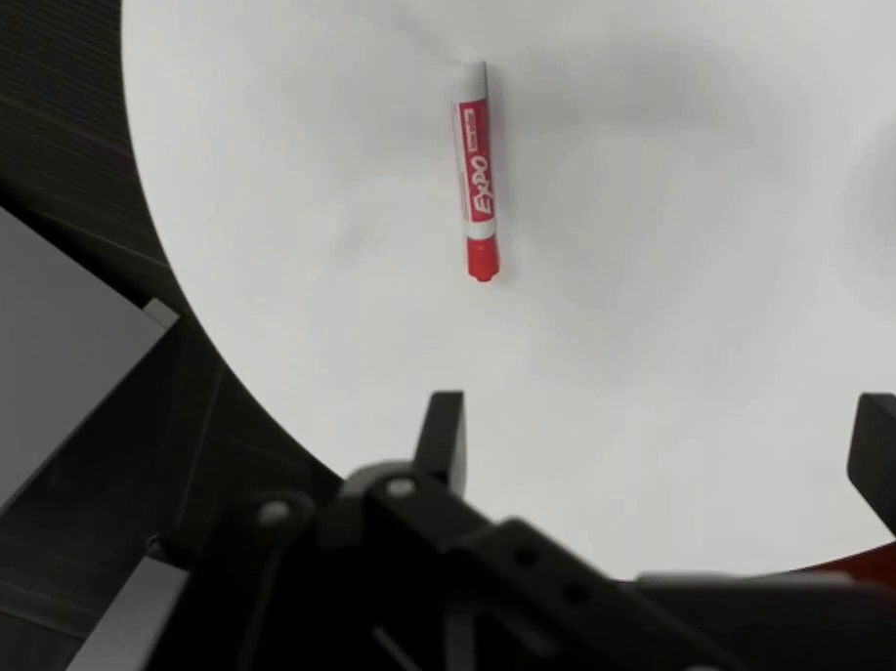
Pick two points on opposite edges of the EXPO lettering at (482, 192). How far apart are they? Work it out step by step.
Real span: about 3.2 cm
Edges: (479, 154), (484, 214)
Apparent span = sqrt((484 - 479)^2 + (214 - 154)^2) = 60 px
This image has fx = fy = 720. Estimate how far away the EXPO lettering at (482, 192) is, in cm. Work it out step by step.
Depth = focal length * real span / apparent span = 720 * 3.2 / 60 = 38.4 cm
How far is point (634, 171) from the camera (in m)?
0.395
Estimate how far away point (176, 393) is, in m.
1.470
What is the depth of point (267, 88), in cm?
39.0
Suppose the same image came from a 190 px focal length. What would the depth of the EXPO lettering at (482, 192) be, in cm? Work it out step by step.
Depth = focal length * real span / apparent span = 190 * 3.2 / 60 = 10.1 cm
